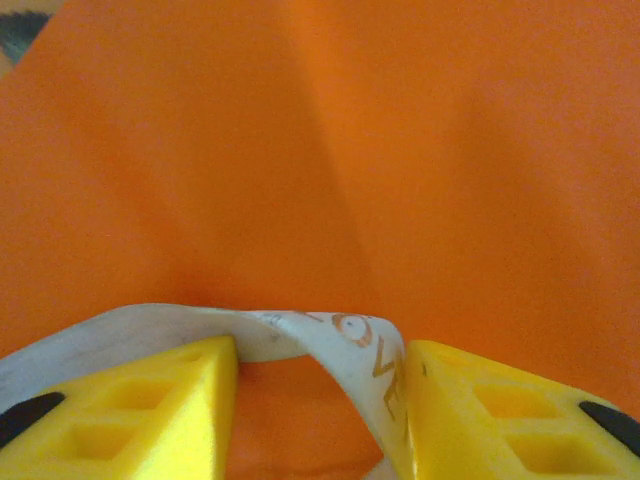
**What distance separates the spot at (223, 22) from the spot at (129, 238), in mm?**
54

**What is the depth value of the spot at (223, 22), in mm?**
87

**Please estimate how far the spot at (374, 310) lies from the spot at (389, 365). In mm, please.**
15

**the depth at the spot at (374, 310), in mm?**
101

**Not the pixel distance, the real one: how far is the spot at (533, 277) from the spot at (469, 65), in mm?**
56

